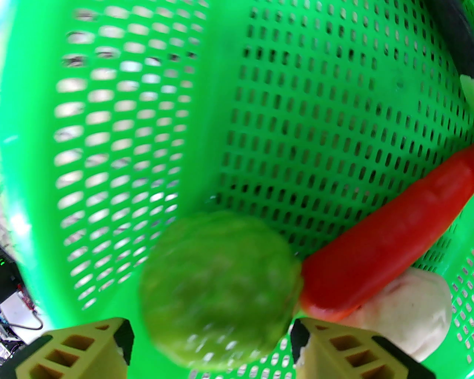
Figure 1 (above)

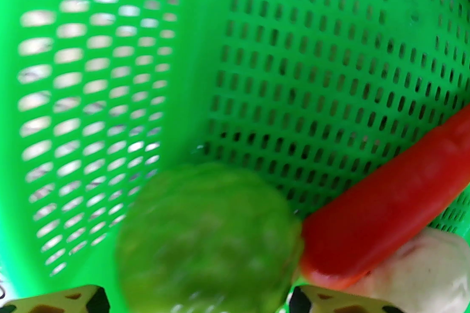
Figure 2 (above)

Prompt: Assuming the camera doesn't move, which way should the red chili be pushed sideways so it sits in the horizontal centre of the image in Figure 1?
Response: left

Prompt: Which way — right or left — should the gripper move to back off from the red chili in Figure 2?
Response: left

